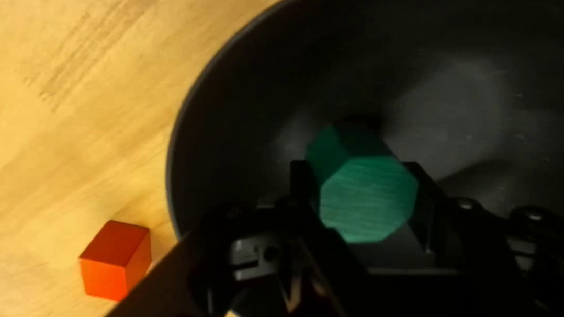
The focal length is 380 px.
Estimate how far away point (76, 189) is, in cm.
23.6
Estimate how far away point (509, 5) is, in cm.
12.5
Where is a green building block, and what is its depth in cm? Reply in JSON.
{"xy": [368, 198], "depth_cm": 13.9}
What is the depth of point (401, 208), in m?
0.142
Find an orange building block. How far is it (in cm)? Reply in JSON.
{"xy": [114, 261], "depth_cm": 21.9}
